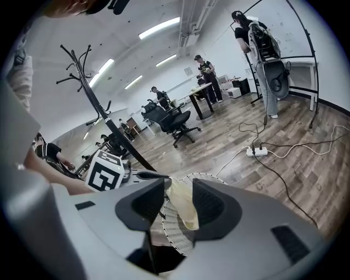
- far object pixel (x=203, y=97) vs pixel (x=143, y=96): Pixel (x=143, y=96)
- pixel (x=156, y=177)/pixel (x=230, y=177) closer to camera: Pixel (x=156, y=177)
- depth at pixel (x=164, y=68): 4.24 metres
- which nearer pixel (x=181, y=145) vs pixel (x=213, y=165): Pixel (x=213, y=165)
